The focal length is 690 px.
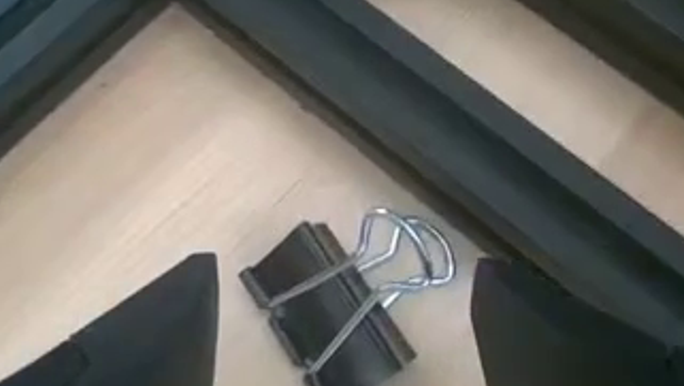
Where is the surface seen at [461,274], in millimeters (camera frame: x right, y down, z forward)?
(23, 16, 137)

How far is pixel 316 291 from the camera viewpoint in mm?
130

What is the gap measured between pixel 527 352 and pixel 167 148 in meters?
0.086

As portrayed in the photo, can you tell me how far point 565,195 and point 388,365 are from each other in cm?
4.5

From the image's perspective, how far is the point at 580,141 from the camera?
0.153 metres

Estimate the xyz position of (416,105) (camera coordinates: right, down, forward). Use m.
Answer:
(0.014, -0.017, 0.136)

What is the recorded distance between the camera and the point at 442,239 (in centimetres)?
13.9

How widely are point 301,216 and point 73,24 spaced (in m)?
0.061

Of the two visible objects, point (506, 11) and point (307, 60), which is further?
point (506, 11)

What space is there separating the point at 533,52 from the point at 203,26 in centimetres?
7.5

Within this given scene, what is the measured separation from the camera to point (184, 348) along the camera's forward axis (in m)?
0.080

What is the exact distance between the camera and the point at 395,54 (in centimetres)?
13.6

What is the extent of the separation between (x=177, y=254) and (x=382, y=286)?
1.62 inches

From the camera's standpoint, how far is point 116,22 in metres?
0.147

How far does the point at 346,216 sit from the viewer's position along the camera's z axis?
140 millimetres

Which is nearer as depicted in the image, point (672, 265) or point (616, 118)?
point (672, 265)

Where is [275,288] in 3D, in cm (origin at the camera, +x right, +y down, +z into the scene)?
(-1.3, 1.8, 13.2)

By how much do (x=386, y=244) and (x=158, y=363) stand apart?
73 mm

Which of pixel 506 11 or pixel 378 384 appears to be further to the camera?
pixel 506 11

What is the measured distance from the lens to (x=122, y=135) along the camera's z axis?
0.476ft

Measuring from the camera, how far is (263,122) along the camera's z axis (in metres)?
0.146
